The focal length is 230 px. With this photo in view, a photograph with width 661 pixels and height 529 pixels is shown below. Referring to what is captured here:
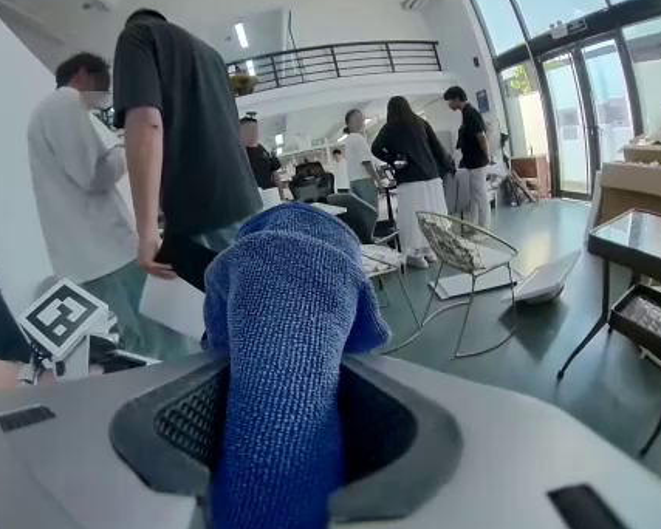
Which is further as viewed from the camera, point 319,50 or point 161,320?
point 319,50

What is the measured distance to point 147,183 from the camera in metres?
0.404

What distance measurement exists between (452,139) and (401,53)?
2218mm

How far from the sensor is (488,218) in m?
2.392

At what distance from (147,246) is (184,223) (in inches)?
4.54

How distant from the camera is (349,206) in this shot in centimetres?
161.3

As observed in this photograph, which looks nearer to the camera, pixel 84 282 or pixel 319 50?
pixel 84 282

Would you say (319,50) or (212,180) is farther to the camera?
(319,50)

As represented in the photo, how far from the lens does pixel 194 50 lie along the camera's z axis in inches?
15.97

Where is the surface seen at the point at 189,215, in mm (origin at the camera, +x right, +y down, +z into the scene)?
(-364, -121, 527)

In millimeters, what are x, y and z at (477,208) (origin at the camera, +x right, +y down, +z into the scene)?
(1599, -560, 2334)

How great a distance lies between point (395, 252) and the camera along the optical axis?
4.523 ft

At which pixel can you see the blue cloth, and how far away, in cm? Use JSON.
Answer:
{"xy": [290, 276], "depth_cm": 8.0}

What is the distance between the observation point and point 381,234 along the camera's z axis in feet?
6.147

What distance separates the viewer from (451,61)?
3836mm

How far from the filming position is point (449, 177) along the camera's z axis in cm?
197.5

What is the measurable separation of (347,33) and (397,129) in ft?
13.167

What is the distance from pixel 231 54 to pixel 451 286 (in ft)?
18.819
